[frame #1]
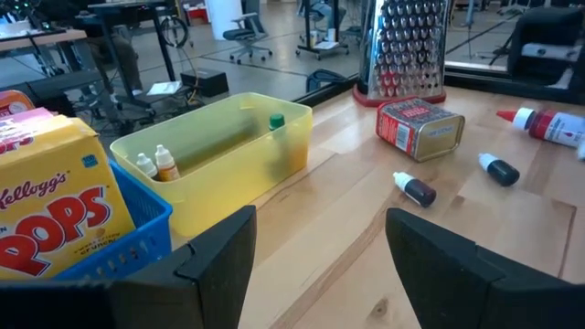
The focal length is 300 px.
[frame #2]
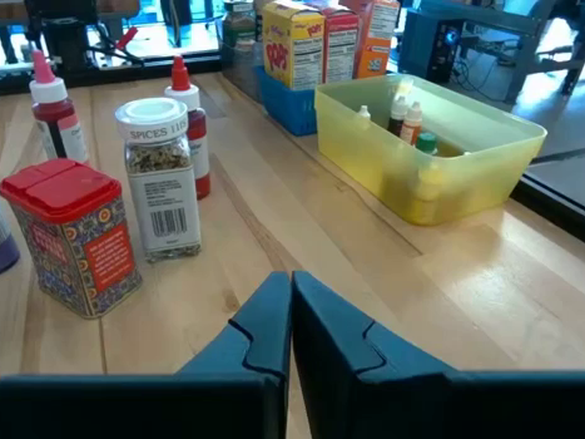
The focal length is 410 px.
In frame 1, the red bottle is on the right.
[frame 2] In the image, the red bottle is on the left.
